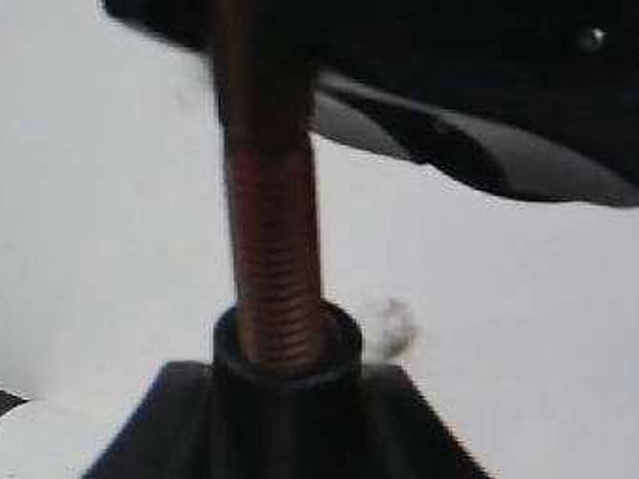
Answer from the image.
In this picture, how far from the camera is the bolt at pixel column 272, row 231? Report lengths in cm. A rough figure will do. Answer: Approx. 9 centimetres.
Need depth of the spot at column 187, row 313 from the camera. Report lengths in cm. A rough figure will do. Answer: Approx. 76 centimetres.
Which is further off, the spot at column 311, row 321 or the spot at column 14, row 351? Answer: The spot at column 14, row 351.
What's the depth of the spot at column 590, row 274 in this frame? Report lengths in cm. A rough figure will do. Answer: Approx. 63 centimetres.
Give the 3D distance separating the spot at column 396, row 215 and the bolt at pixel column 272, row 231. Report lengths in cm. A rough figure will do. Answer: Approx. 57 centimetres.
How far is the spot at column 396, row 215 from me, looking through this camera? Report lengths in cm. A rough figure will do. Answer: Approx. 66 centimetres.
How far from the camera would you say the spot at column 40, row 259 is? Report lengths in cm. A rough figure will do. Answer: Approx. 78 centimetres.
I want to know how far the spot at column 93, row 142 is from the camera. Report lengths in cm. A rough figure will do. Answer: Approx. 73 centimetres.
